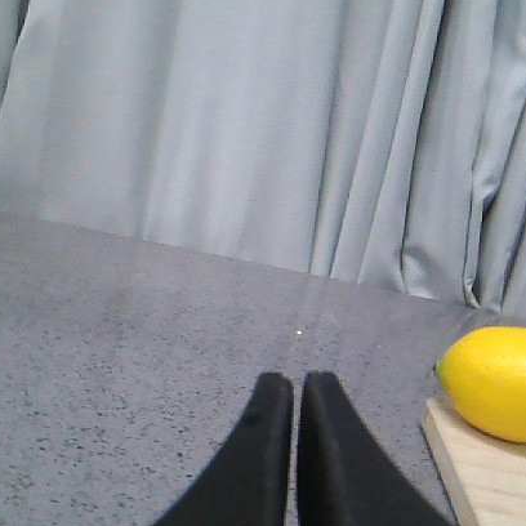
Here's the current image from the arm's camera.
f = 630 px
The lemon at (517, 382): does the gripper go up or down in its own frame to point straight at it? In the tool frame, pointing straight at the lemon at (517, 382) requires the gripper to move down.
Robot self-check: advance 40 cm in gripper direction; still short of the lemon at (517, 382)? No.
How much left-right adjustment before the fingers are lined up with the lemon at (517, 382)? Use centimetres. For the lemon at (517, 382): 12.6 cm to the right.
